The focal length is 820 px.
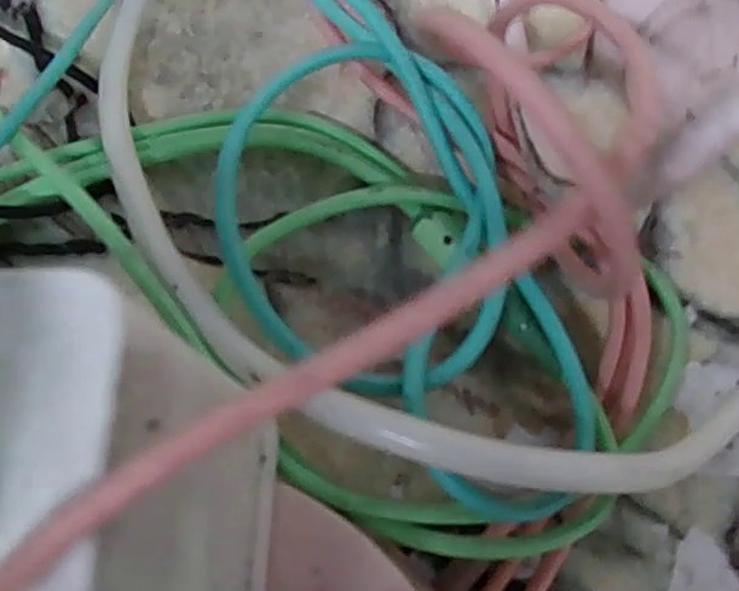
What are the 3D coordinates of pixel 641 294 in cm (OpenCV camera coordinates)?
(5.3, -0.1, 15.3)

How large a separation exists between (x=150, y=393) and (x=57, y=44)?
5.63 inches

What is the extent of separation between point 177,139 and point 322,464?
7.6 centimetres

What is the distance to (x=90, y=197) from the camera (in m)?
0.166

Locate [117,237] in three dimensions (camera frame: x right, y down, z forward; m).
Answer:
(-0.052, -0.012, 0.162)

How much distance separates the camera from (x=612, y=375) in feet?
0.507

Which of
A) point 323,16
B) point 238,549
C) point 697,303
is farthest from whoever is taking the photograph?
point 323,16

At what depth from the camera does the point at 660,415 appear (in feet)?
0.501

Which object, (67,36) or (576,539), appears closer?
(576,539)

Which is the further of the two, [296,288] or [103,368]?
[296,288]

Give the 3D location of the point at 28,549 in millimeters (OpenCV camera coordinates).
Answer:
(-32, 23, 69)

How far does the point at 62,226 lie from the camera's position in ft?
0.568

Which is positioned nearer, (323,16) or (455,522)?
(455,522)

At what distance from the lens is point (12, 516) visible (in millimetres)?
71

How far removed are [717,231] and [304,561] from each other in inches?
4.56

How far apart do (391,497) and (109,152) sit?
93 mm

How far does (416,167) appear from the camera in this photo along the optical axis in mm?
174

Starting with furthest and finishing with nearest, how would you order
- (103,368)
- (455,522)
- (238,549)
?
(455,522) > (238,549) > (103,368)

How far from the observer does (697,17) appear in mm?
149

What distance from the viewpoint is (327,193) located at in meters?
0.172

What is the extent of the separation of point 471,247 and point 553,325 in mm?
22

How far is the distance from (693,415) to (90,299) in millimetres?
126

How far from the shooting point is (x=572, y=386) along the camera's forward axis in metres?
0.151
